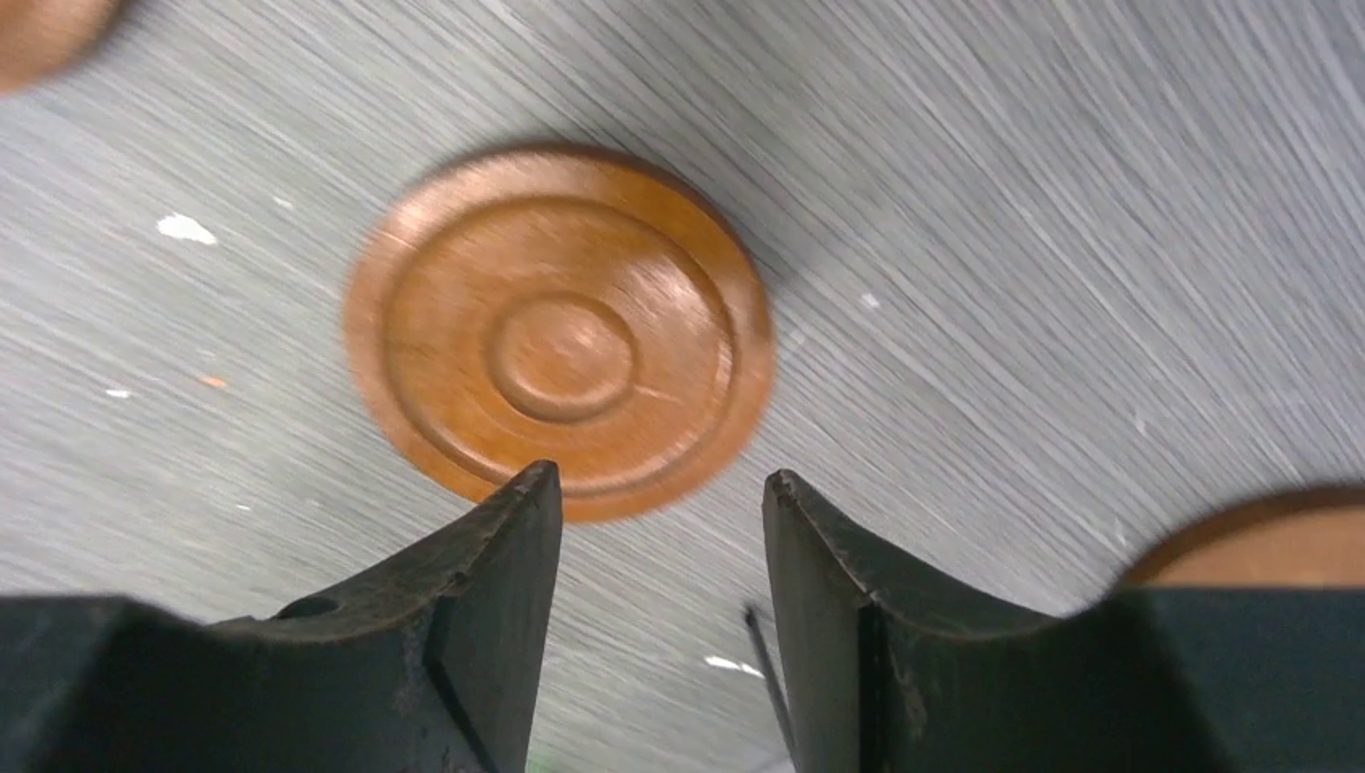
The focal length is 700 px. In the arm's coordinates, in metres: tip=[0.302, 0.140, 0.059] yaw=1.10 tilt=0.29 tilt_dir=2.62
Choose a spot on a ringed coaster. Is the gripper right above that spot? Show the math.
Ringed coaster: at (560, 326)
Where the gripper would land: (659, 376)
Offset right in the image ≈ -0.026 m
Offset up in the image ≈ 0.015 m
Image right, in the arm's axes = (cos(yaw), sin(yaw)) = (cos(1.10), sin(1.10)) = (0.454, 0.891)
Image up, in the arm's axes = (-sin(yaw), cos(yaw)) = (-0.891, 0.454)
Move = offset right · image right + offset up · image up = -0.026 · (0.454, 0.891) + 0.015 · (-0.891, 0.454) = (-0.025, -0.016) m
New position = tip + move = (0.302, 0.140) + (-0.025, -0.016) = (0.277, 0.124) m
Distance to move = √((-0.025)² + (-0.016)²) = 0.030 m
Lined up (within 0.02 m)? 0.030 ≥ 0.02, so no
